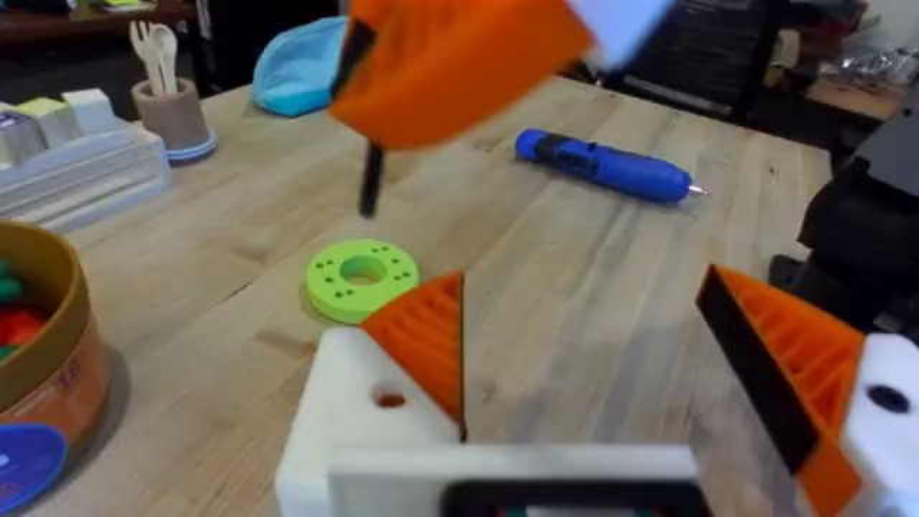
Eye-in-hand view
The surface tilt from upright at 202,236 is 90 degrees.
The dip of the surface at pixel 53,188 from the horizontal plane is 76 degrees.
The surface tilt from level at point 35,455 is 83 degrees.
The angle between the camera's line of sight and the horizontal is 37 degrees.
